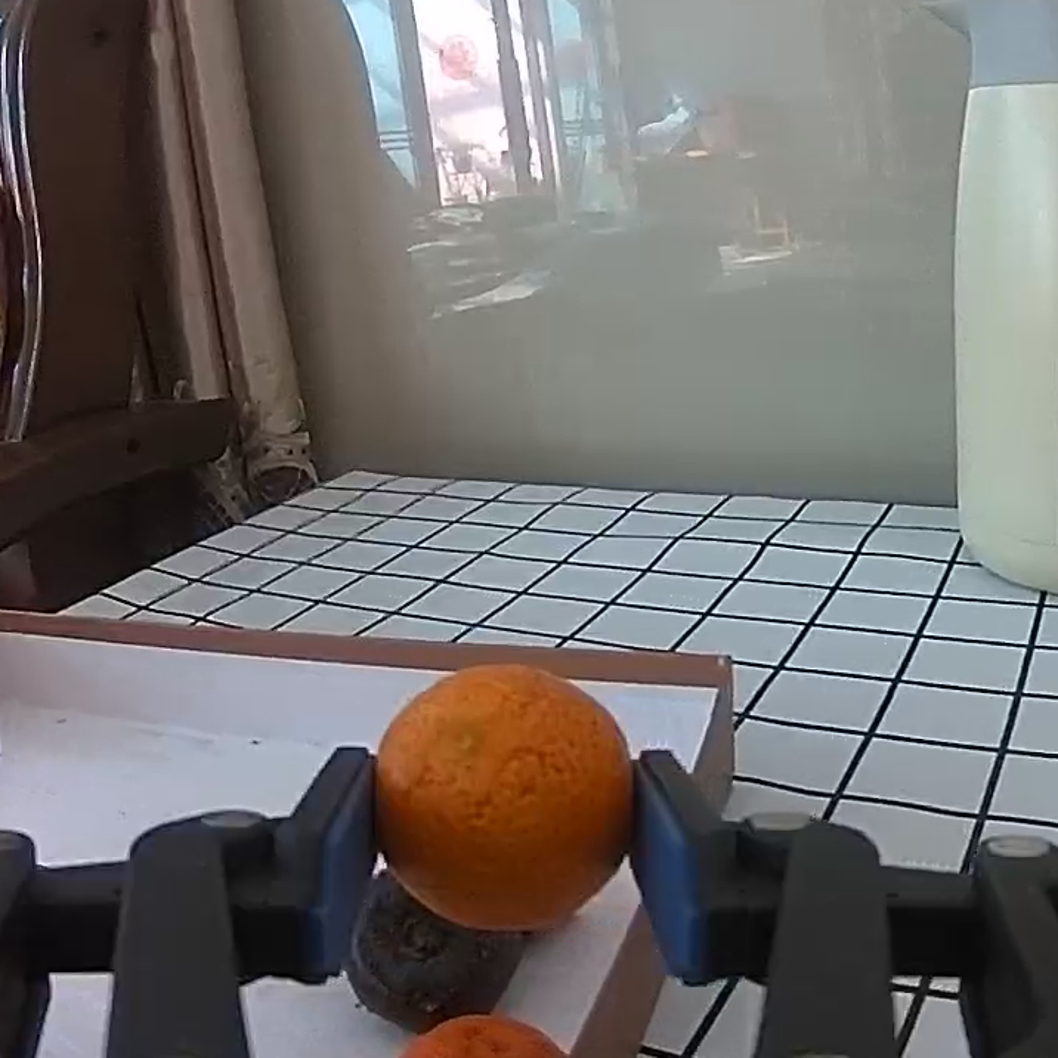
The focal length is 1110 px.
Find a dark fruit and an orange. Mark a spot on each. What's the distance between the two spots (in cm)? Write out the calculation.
Dark fruit: pixel (413, 967), depth ≈ 24.6 cm
Orange: pixel (503, 773), depth ≈ 13.0 cm
Offset in the image plane ≈ 7.9 cm
Depth offset = 24.6 - 13.0 = 11.6 cm
Distance = sqrt(offset in the image plane^2 + depth offset^2) = sqrt(7.9^2 + 11.6^2) = 14.0 cm
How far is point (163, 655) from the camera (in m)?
0.414
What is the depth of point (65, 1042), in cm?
24.8
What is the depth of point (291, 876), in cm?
9.9
